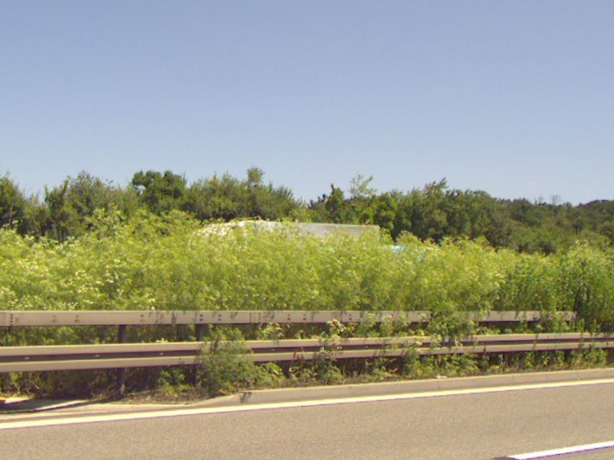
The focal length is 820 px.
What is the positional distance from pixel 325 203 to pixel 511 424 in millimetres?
41237

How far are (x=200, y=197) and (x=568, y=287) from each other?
27.5m

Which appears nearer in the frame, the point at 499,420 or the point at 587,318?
the point at 499,420

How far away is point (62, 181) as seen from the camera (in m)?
37.4

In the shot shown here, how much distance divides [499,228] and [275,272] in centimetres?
5068

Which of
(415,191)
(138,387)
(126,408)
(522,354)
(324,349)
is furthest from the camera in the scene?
(415,191)

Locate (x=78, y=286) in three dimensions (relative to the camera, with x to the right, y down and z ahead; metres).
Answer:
(-3.07, 0.72, 10.73)

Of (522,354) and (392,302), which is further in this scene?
(522,354)

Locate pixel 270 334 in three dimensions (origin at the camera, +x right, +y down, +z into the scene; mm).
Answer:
(-561, 1510, 12383)

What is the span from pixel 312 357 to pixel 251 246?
6.46 feet

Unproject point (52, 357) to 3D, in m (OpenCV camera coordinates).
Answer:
(-3.18, 1.53, 9.88)

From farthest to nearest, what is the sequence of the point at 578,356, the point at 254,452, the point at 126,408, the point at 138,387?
the point at 578,356
the point at 138,387
the point at 126,408
the point at 254,452

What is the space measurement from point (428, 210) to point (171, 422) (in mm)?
46743

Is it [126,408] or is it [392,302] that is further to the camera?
[392,302]

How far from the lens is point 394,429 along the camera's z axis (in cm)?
908

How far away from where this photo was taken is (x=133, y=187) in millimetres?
42307

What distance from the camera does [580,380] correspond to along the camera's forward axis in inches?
603

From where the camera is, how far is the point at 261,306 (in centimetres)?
1254

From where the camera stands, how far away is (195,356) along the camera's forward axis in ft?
36.7

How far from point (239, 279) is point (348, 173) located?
38.6 metres

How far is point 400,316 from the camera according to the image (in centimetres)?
1376

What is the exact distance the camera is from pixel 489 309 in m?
16.4

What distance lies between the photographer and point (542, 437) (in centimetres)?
900
